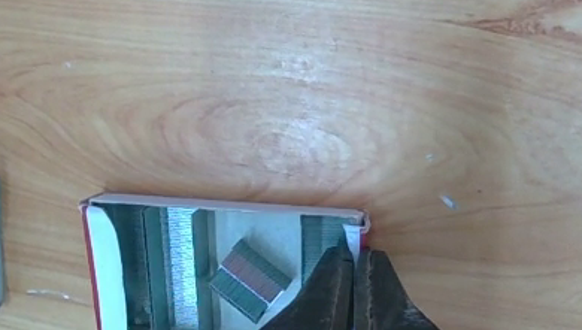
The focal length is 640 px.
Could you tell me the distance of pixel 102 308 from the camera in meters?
0.164

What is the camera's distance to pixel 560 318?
0.460 ft

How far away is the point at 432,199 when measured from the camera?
142 millimetres

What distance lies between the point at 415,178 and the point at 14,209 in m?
0.106

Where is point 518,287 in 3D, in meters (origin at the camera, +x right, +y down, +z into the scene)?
(0.052, 0.028, 0.141)

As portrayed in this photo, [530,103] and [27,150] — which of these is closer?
[530,103]

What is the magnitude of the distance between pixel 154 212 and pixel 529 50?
0.094 m

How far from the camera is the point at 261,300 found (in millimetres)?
153

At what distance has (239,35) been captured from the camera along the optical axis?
5.72 inches

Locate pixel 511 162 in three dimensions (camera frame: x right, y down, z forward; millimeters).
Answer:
(48, -1, 135)

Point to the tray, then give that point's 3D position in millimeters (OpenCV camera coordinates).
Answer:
(108,279), at (-45, 28, 161)

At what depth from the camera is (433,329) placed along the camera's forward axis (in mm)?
94

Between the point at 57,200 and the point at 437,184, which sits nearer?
the point at 437,184

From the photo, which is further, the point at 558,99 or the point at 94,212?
the point at 94,212

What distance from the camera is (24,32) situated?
161mm

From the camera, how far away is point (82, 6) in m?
0.155

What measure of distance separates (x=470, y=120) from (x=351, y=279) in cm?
4.4

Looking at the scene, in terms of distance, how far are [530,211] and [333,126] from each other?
4.7cm
